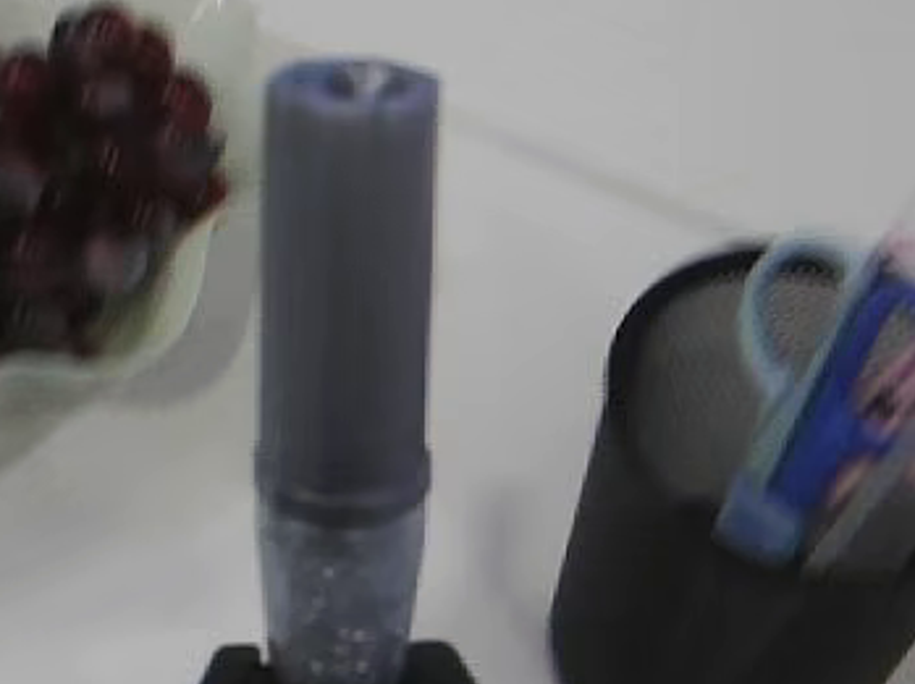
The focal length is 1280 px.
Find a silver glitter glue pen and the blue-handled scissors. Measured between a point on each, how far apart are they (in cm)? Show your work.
Silver glitter glue pen: pixel (352, 121), depth ≈ 8.2 cm
Blue-handled scissors: pixel (819, 428), depth ≈ 27.0 cm
Gap in the image plane ≈ 10.2 cm
Depth gap = 27.0 - 8.2 = 18.8 cm
Straight-line distance = √(gap in the image plane² + depth gap²) = √(10.2² + 18.8²) = 21.4 cm
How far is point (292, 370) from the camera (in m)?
0.09
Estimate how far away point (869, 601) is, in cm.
24.1
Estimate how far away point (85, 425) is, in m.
0.39
